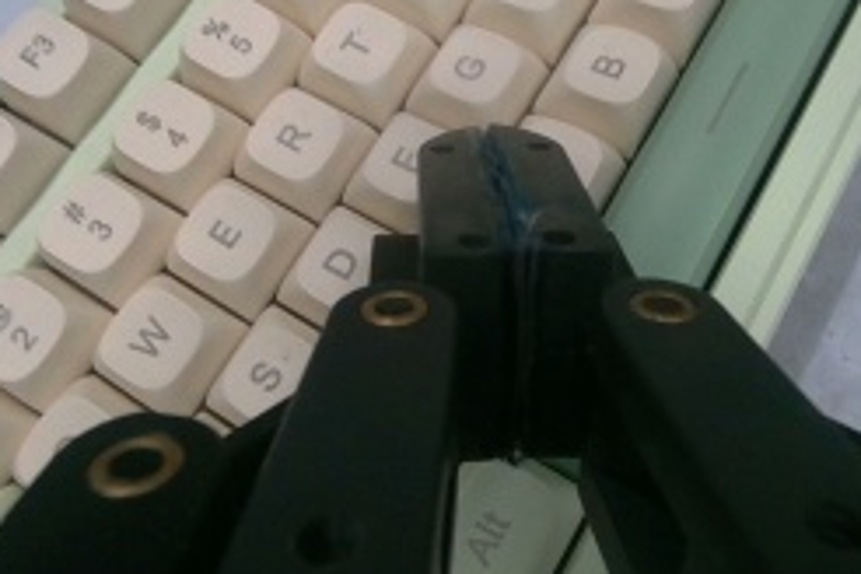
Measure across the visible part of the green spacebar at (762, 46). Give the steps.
Actual size: about 1.7 cm
Endpoints: (715, 21), (814, 73)
Size in pixels = sqrt((814 - 715)^2 + (73 - 21)^2) = 112 px
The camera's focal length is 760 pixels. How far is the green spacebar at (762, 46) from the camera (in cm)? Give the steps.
Depth = focal length * actual size / size in pixels = 760 * 1.7 / 112 = 11.5 cm
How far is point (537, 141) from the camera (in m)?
0.108
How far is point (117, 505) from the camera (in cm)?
5.7
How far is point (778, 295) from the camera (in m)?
0.111
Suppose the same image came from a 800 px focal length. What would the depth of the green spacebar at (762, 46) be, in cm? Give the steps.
Depth = focal length * actual size / size in pixels = 800 * 1.7 / 112 = 12.1 cm
